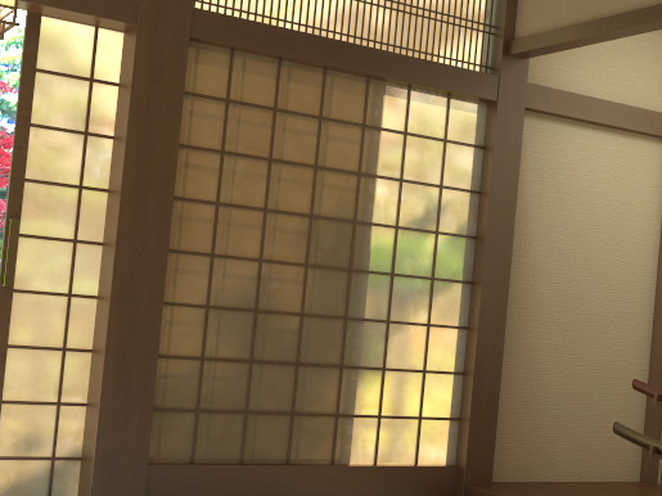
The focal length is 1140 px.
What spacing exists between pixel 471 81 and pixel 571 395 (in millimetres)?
1917

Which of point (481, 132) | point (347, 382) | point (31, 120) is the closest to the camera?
point (31, 120)

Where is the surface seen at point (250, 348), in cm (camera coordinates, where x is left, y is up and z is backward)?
(40, -50, -561)

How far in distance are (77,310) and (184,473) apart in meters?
0.91

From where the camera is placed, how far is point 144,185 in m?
5.25

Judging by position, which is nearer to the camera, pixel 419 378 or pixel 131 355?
pixel 131 355

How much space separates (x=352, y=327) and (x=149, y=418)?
1.19m

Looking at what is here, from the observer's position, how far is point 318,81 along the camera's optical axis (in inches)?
228

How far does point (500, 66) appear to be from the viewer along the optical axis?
20.4 ft

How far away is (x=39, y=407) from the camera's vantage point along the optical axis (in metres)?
5.24

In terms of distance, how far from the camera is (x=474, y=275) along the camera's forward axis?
622 centimetres

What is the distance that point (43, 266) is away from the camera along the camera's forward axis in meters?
5.24

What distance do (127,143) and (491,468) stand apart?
265 centimetres

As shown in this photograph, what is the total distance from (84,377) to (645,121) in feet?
11.8

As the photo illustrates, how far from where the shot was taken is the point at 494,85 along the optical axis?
6.19m

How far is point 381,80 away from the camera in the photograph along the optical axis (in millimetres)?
5942

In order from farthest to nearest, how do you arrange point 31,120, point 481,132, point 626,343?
point 626,343 → point 481,132 → point 31,120

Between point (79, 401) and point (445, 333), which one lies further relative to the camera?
point (445, 333)

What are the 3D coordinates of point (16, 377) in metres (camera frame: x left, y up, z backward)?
(1.41, -0.58, -5.19)

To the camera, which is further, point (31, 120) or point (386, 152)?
point (386, 152)

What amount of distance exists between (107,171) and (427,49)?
1.85m

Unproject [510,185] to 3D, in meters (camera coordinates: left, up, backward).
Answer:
(-0.99, 0.34, -6.24)

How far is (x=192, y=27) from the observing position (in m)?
5.36
